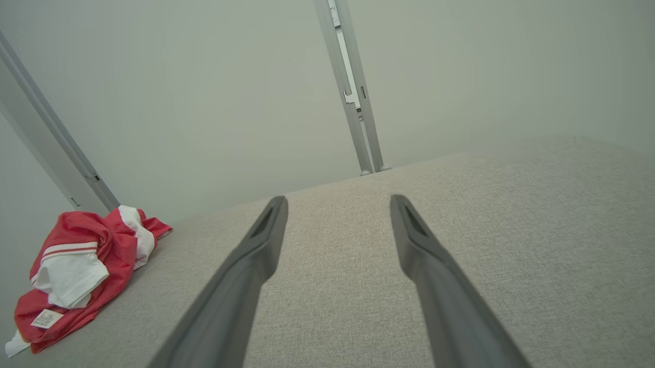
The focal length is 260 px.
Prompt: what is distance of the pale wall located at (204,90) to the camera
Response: 79.8 centimeters from the camera.

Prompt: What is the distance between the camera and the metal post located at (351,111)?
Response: Roughly 79.0 centimeters from the viewpoint.

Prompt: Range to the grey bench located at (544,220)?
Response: 28.6 centimeters.

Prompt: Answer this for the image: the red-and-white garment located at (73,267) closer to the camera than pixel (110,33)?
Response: yep

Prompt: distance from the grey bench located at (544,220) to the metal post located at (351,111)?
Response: It's about 59.4 centimeters.

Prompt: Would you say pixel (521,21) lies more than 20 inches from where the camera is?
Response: yep

